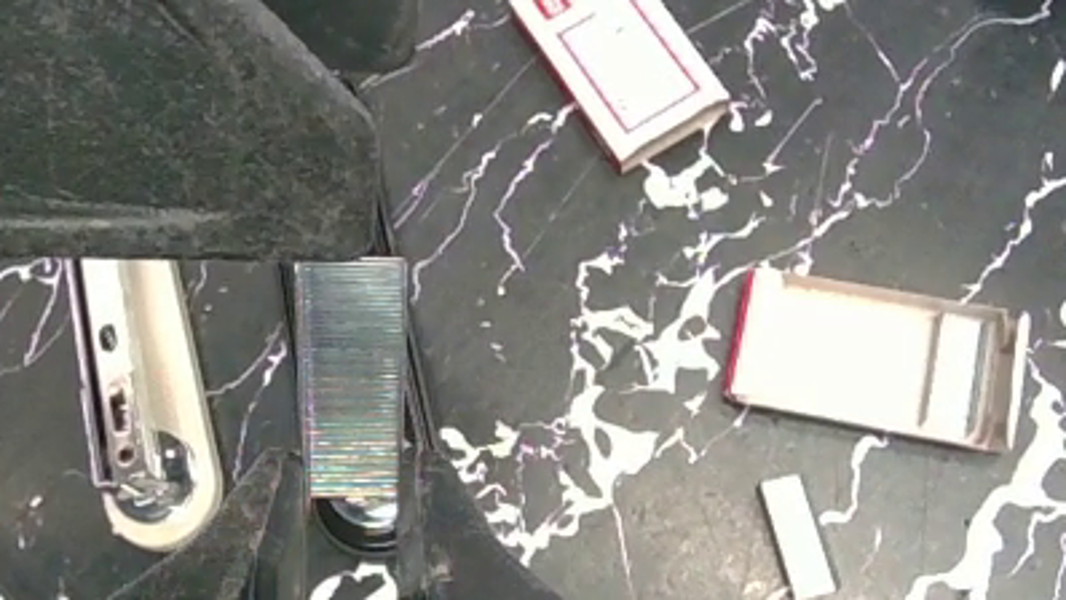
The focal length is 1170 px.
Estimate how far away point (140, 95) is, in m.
0.092
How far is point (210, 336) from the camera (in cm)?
37.3
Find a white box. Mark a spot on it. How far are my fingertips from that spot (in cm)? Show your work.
Where the fingertips would meet: at (350, 476), depth ≈ 14.9 cm
White box: at (622, 52), depth ≈ 36.0 cm
Forward = object depth - fingertip depth = 36.0 - 14.9 = 21.1 cm
Right of the fingertips ≈ 7.3 cm
Down from the fingertips ≈ -10.6 cm
Total distance = sqrt(forward^2 + right^2 + down^2) = sqrt(21.1^2 + 7.3^2 + (-10.6)^2) = 24.7 cm
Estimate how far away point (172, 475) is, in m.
0.352
